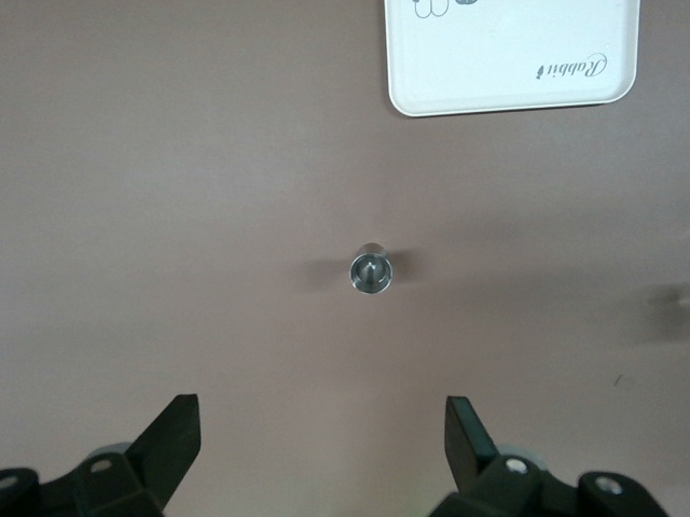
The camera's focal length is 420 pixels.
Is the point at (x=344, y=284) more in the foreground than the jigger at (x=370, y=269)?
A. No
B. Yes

A

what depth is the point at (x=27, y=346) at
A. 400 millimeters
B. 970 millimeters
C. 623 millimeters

C

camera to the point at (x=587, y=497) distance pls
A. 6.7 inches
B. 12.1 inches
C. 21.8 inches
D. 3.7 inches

D

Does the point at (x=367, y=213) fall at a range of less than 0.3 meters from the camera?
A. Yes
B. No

B

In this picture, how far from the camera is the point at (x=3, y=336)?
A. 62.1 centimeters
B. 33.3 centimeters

A

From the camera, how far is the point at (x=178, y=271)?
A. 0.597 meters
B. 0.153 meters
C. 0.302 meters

A

